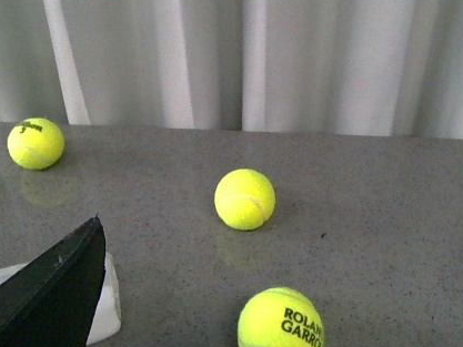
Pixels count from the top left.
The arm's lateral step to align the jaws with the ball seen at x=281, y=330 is 1.8 centimetres right.
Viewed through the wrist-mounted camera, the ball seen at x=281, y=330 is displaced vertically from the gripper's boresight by 21.6 centimetres down.
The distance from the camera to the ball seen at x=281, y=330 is 32.1 centimetres.
